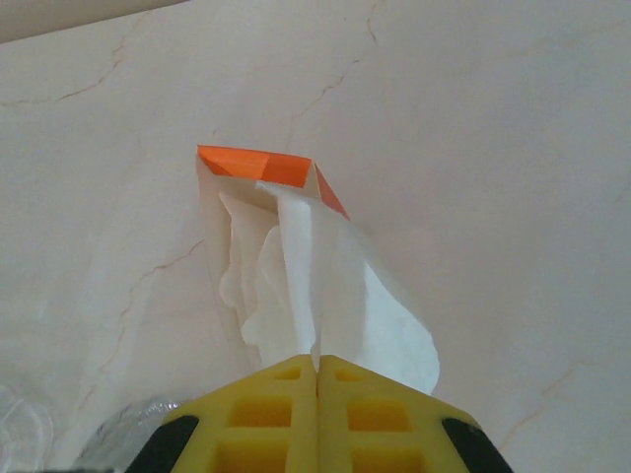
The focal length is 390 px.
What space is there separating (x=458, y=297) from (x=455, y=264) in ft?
0.08

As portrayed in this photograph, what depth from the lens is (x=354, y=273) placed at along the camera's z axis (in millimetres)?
136

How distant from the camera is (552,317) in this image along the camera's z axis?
0.884 feet

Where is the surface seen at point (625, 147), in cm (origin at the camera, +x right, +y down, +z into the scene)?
(24.2, -6.9, 29.7)

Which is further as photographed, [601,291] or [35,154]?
[35,154]

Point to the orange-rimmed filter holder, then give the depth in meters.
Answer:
(259, 167), 0.160 meters

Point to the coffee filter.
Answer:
(326, 296)

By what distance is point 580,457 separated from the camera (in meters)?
0.25

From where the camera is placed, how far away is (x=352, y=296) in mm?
137

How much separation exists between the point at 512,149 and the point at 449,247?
9.5 centimetres

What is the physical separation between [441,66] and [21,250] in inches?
14.16

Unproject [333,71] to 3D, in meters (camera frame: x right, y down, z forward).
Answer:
(0.017, -0.136, 0.318)

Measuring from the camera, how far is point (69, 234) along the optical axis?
292mm

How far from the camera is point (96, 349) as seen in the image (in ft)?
0.89

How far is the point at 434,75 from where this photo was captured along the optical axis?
315 mm

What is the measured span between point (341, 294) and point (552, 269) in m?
0.22

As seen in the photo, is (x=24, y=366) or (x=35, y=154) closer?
(x=24, y=366)

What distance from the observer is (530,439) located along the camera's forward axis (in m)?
0.25

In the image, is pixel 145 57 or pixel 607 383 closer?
pixel 607 383
